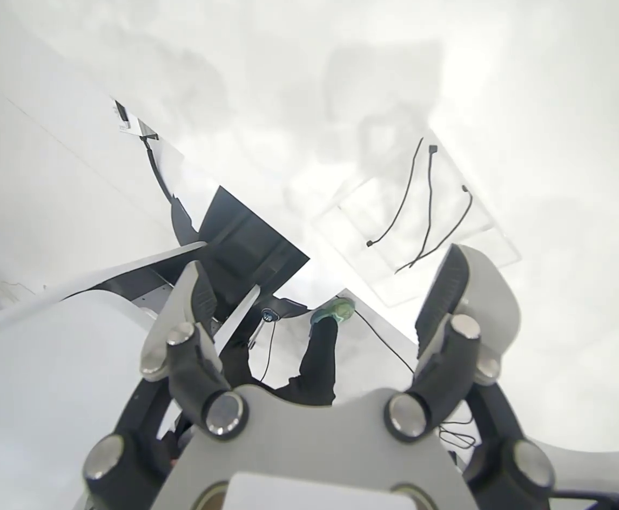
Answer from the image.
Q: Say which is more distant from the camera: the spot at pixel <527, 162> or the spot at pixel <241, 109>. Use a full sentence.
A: Comparing how far the spot at pixel <527, 162> and the spot at pixel <241, 109> are from the camera, the farther is the spot at pixel <241, 109>.
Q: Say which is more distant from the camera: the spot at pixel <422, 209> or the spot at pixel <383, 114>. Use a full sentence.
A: Comparing how far the spot at pixel <422, 209> and the spot at pixel <383, 114> are from the camera, the farther is the spot at pixel <422, 209>.
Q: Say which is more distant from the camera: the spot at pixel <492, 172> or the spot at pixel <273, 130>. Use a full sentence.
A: Comparing how far the spot at pixel <492, 172> and the spot at pixel <273, 130> are from the camera, the farther is the spot at pixel <273, 130>.
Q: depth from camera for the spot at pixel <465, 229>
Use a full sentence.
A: The distance between the lens and the spot at pixel <465, 229> is 16.9 cm.
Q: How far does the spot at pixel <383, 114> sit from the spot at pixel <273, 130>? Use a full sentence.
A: Going straight from the spot at pixel <273, 130> to the spot at pixel <383, 114> covers 8.5 cm.
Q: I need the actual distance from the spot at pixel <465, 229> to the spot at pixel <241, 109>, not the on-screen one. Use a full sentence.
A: The spot at pixel <465, 229> and the spot at pixel <241, 109> sit about 19.4 cm from each other.
